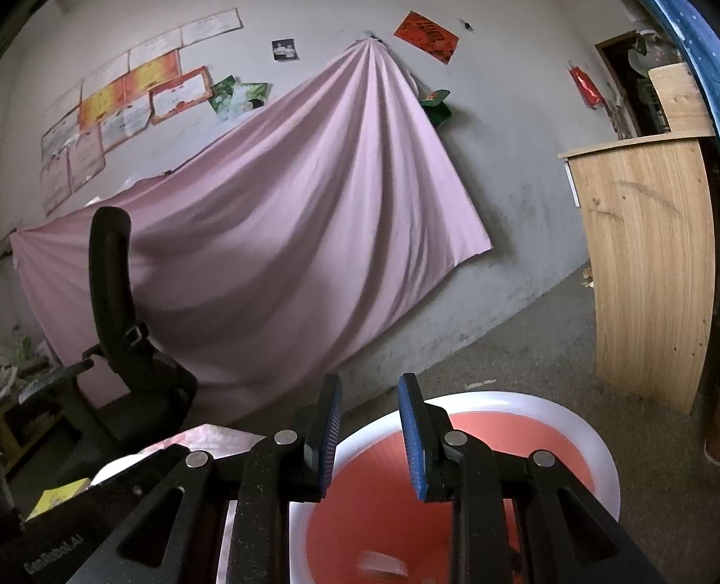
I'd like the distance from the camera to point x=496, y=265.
About 131 centimetres.
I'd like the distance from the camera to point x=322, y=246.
About 105 centimetres.
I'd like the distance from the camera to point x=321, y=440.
About 8 centimetres.
